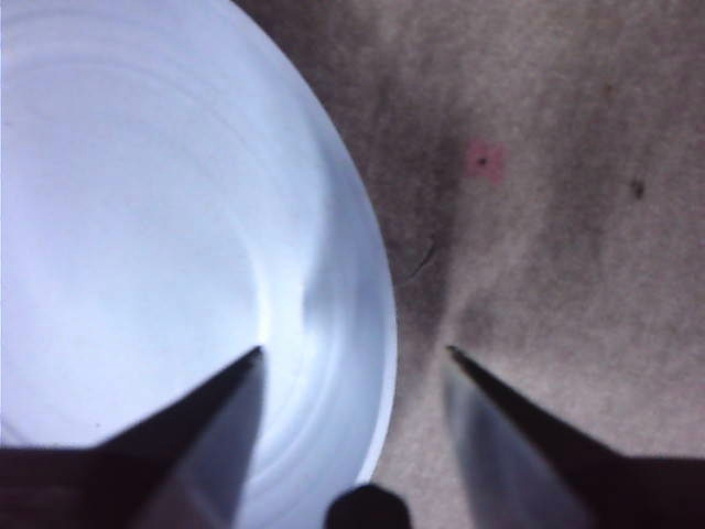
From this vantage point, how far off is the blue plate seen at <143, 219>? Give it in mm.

about 160 mm

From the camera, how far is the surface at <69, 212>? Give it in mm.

about 165 mm

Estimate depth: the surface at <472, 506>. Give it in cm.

about 11.1 cm

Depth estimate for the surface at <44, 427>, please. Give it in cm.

about 19.3 cm

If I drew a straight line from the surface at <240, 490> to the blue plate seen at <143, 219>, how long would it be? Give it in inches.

about 3.6 in

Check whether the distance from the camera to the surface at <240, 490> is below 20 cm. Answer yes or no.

yes

